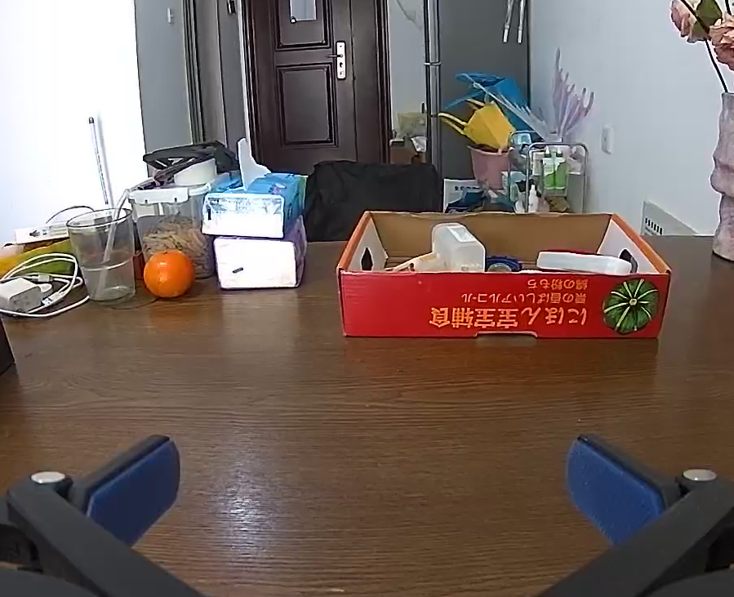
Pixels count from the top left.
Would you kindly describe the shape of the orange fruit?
The orange fruit is round.
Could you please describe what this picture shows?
A pair of blue-padded gripper fingers reaches over a brown table holding an open red box of items, tissue packs, a glass, a fruit and other household things, with a dark door in the background.
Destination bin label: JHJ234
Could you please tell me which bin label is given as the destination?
The label is JHJ234.
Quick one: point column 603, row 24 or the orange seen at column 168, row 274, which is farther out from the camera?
Seen from the camera, of the orange seen at column 168, row 274 and point column 603, row 24 the further one is point column 603, row 24.
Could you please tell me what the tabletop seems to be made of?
The tabletop seems to be made of brown wood.
